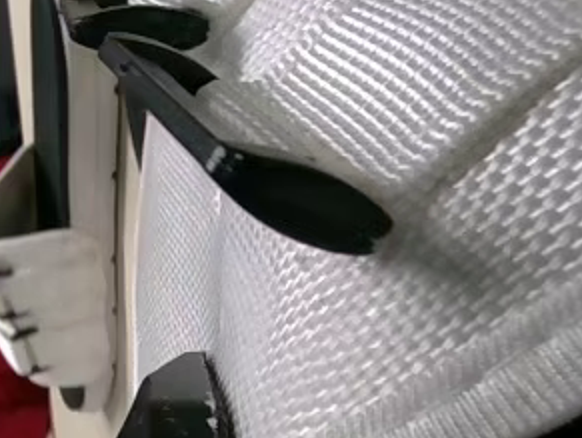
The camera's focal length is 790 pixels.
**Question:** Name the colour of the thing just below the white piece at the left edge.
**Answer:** Red

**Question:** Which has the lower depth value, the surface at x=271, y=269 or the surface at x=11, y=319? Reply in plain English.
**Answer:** The surface at x=271, y=269 sits closer.

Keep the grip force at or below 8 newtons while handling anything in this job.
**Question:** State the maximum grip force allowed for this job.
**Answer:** The maximum grip force allowed is 8 newtons.

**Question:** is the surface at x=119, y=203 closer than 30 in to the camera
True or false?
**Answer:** True

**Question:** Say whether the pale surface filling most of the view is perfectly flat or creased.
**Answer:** Creased

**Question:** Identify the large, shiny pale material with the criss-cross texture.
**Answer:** Woven fabric

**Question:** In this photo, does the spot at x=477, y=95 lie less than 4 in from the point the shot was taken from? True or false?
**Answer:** True

